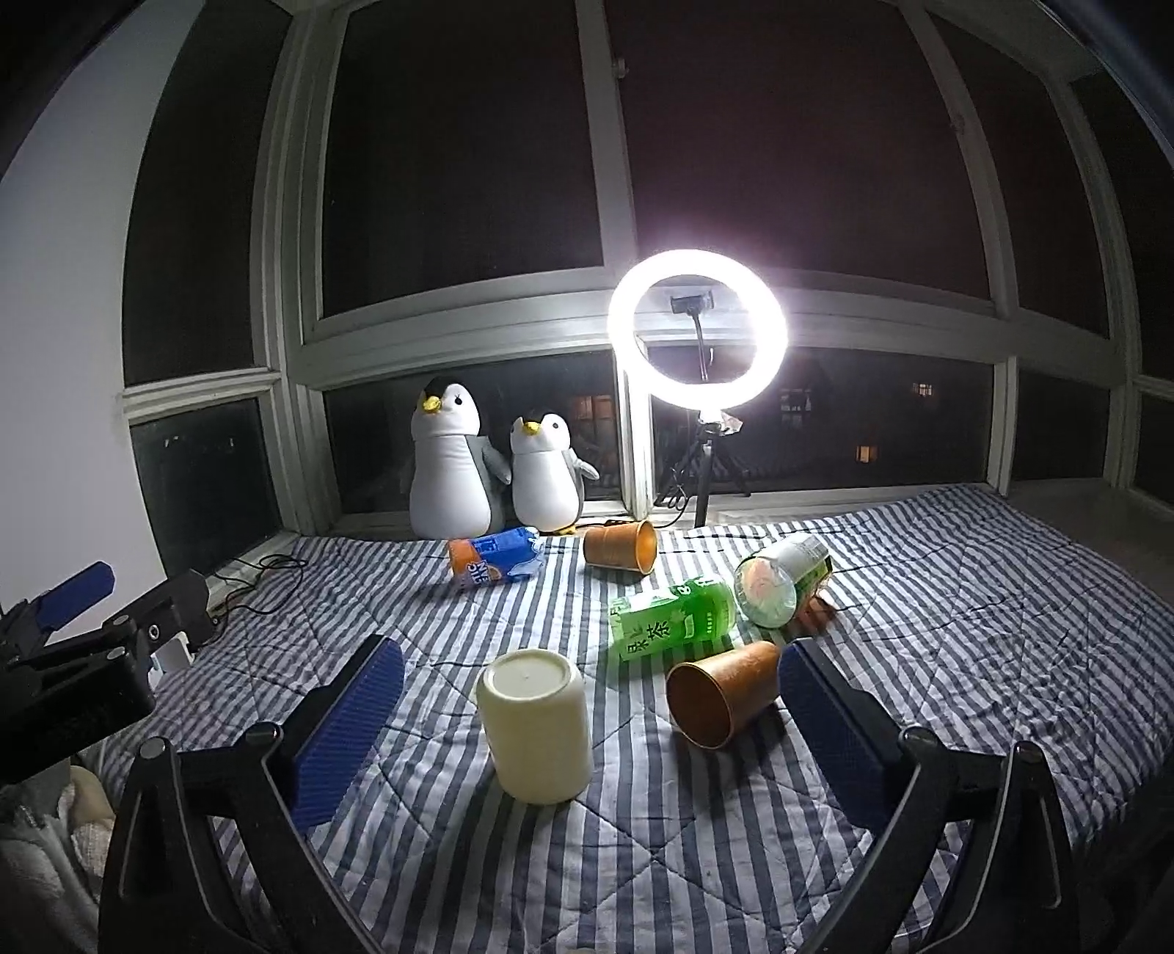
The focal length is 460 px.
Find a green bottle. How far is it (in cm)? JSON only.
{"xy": [672, 616], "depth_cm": 42.8}
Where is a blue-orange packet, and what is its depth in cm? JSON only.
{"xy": [495, 557], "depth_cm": 59.7}
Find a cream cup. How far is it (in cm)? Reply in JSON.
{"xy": [535, 726], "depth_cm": 25.8}
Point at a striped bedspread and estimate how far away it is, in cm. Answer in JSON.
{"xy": [954, 646], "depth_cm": 35.4}
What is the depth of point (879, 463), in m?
0.84
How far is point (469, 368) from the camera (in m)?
0.83
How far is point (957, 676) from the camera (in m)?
0.32
